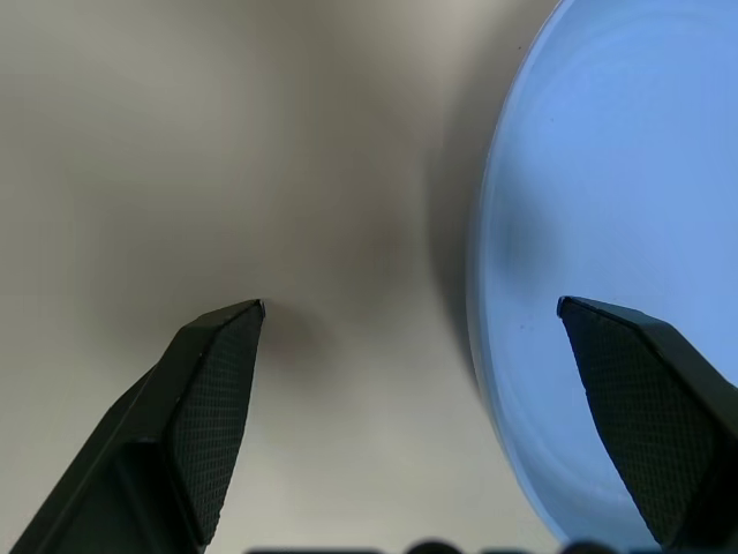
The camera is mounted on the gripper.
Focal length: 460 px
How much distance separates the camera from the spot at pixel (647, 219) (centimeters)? 13.5cm.
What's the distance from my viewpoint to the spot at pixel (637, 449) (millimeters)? 76mm.
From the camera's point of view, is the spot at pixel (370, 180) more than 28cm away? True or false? False.
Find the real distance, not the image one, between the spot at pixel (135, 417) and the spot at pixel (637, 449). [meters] 0.079m.
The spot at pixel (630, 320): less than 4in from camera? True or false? True.
